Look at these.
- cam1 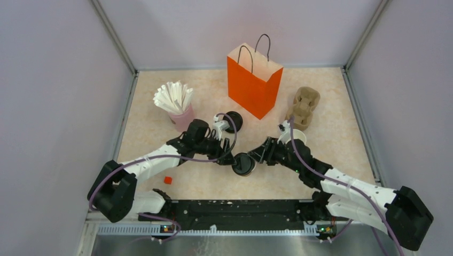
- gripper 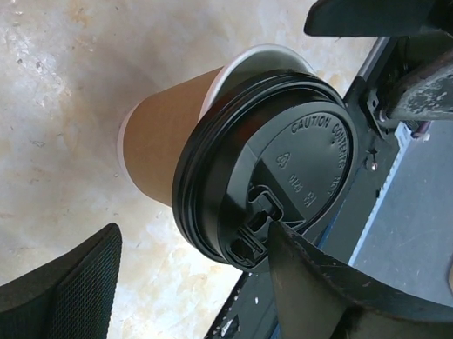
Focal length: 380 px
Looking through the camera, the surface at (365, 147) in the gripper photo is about 39.8 cm away.
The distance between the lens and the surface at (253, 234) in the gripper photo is 14.7 cm.
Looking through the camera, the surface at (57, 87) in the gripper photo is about 18.8 cm away.
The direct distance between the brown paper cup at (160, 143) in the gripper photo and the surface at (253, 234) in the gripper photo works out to 5.8 cm.
